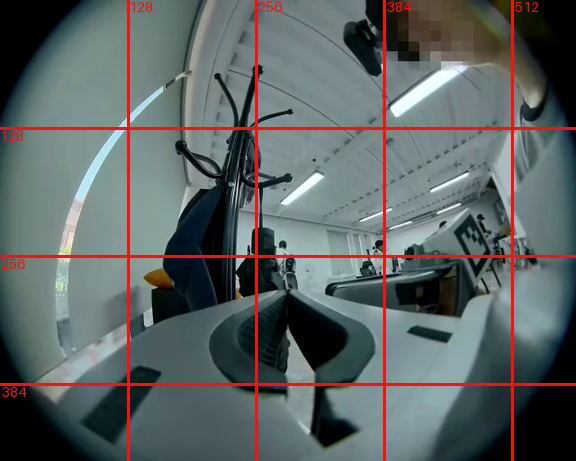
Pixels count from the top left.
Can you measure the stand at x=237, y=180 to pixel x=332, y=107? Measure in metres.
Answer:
About 1.79 meters
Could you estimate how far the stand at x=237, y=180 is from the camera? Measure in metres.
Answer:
About 0.28 meters
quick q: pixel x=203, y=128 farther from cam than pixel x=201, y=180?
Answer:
No
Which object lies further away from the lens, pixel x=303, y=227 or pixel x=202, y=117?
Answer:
Pixel x=303, y=227
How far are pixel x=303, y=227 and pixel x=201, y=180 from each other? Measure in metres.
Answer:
About 3.00 meters
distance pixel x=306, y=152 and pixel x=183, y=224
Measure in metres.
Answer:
About 2.22 meters
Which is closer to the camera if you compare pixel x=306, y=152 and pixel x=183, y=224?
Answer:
Pixel x=183, y=224
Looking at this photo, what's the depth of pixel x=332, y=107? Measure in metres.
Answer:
About 1.28 meters
